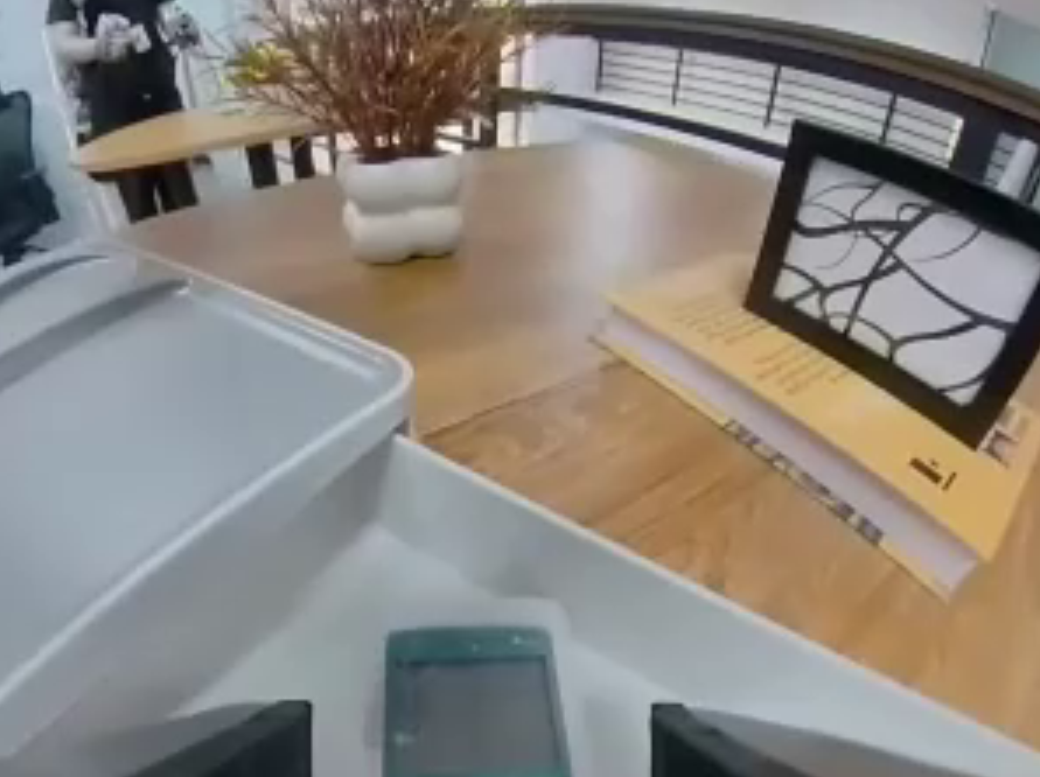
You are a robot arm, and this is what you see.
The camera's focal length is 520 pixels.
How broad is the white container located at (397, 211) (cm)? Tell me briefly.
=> Looks like 8.8cm.
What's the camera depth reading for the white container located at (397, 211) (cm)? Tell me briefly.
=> The camera is 37.4cm from the white container located at (397, 211).
